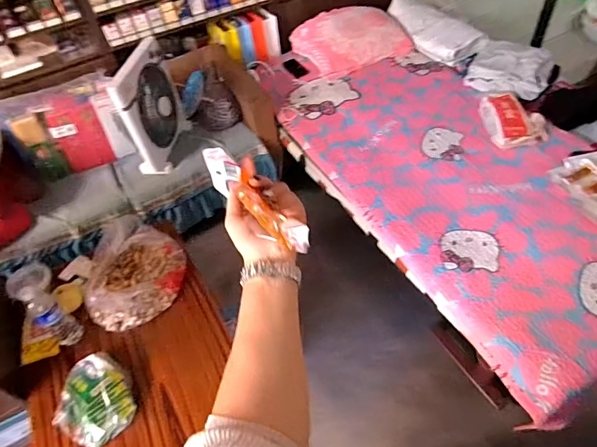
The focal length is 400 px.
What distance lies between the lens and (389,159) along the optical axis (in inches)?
55.26

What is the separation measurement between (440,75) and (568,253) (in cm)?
87.8

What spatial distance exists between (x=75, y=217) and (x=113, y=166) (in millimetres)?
262

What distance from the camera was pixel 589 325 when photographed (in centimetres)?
98.5

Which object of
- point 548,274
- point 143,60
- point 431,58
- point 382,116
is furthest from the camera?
point 431,58

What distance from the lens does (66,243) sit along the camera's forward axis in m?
1.460

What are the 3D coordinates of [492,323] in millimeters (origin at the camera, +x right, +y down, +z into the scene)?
(508, 262, 1037)

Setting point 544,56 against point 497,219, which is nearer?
point 497,219

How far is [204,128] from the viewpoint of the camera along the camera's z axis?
1.654 metres

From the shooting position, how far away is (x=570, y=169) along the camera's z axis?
1.262m

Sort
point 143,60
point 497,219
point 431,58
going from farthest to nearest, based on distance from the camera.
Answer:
point 431,58 → point 143,60 → point 497,219

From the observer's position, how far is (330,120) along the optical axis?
1575 millimetres

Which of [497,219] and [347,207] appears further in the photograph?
[347,207]

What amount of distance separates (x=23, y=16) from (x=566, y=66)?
2563mm

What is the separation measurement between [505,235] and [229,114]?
3.668 feet

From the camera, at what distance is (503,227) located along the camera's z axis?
1184mm

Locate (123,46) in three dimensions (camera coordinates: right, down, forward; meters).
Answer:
(-0.717, -0.731, 1.662)

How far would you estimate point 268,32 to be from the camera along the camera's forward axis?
1.833 meters

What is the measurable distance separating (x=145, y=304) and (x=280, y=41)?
1.441m

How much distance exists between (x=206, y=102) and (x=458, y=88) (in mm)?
1011

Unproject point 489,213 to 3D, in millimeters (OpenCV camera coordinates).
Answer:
(591, -31, 1221)

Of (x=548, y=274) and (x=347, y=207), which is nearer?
(x=548, y=274)

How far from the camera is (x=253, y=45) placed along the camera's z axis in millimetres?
1851
